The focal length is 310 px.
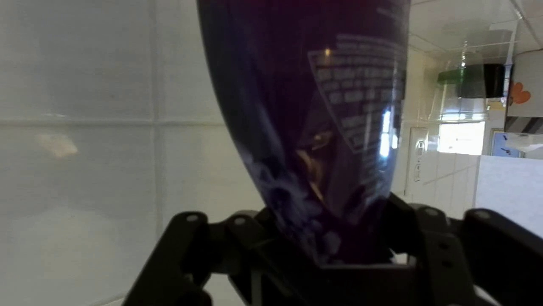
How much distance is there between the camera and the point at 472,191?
842 mm

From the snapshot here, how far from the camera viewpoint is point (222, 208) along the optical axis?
25.9 cm

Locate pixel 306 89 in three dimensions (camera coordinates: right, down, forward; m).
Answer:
(0.010, -0.020, 0.097)

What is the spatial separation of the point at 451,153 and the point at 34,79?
0.707 meters

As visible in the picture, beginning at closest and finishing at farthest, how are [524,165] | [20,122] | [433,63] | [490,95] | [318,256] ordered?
[318,256] → [20,122] → [433,63] → [490,95] → [524,165]

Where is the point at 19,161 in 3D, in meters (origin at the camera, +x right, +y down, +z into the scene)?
(-0.132, 0.003, 0.162)

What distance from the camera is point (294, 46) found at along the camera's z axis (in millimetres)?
94

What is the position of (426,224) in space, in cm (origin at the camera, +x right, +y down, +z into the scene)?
(5.6, 2.5, 11.4)

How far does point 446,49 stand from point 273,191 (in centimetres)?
49.1

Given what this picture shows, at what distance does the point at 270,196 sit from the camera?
109 millimetres

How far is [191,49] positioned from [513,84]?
0.530m

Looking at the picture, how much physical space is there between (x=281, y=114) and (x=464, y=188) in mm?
827

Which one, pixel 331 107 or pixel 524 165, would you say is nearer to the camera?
pixel 331 107

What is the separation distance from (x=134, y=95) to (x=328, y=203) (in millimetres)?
152

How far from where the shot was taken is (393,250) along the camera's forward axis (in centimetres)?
13.0

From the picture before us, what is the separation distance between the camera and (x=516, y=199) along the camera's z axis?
0.827 metres

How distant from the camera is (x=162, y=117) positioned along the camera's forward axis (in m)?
0.213

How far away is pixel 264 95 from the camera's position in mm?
96

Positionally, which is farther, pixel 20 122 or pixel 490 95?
pixel 490 95

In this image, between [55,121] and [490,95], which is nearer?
[55,121]

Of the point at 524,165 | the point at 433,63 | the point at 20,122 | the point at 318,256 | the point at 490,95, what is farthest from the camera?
the point at 524,165

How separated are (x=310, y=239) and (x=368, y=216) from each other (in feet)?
0.091

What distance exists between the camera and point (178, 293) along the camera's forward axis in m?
0.083
